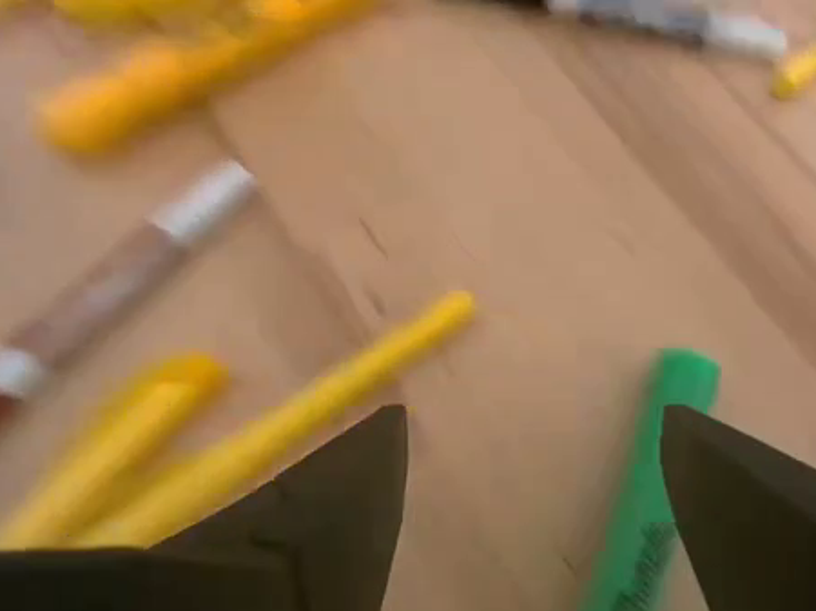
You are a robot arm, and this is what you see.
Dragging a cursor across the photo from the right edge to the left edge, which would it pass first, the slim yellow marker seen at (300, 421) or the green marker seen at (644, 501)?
the green marker
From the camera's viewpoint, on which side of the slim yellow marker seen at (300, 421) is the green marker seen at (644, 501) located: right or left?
right
